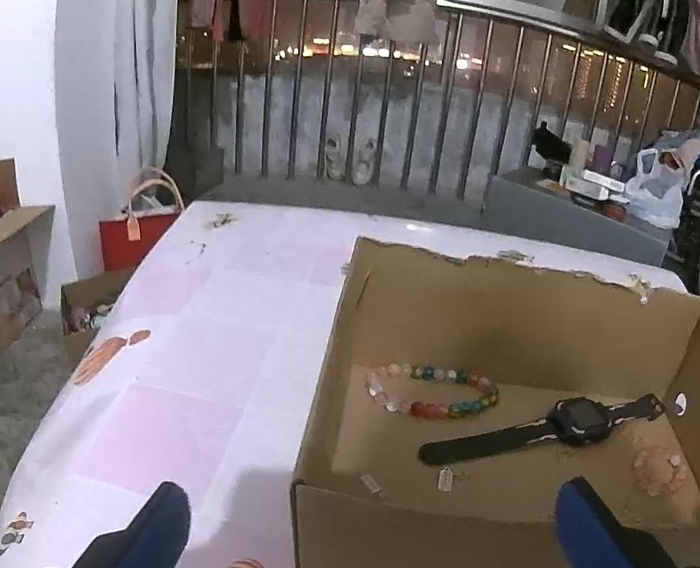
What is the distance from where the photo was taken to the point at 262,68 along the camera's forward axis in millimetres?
2206

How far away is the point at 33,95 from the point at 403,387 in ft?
3.874

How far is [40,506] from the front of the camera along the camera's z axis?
0.243 meters

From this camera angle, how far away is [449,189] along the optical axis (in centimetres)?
241.2

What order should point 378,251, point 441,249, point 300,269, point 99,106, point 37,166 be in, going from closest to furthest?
1. point 378,251
2. point 300,269
3. point 441,249
4. point 37,166
5. point 99,106

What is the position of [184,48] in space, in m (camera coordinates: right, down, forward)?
(-0.850, -1.246, 2.131)

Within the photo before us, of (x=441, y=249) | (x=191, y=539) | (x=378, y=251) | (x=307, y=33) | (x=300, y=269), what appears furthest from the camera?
(x=307, y=33)

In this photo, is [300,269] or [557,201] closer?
[300,269]

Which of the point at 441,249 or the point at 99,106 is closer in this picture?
the point at 441,249

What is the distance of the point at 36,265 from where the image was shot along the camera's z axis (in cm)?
118.1

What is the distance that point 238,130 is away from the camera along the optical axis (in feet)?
7.777

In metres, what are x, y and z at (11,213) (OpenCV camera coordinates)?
(-0.906, -0.229, 1.029)

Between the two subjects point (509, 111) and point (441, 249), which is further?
point (509, 111)

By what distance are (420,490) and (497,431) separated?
0.083 meters

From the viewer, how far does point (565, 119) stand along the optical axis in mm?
2131

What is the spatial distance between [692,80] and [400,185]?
1714 mm

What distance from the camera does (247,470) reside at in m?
0.284

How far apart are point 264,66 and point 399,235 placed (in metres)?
1.945

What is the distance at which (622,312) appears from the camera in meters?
0.334

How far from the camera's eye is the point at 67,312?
1.142 m

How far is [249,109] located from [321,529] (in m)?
2.442

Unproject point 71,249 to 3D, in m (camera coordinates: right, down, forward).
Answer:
(-0.771, -0.125, 1.153)

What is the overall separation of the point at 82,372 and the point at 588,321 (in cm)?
44.1
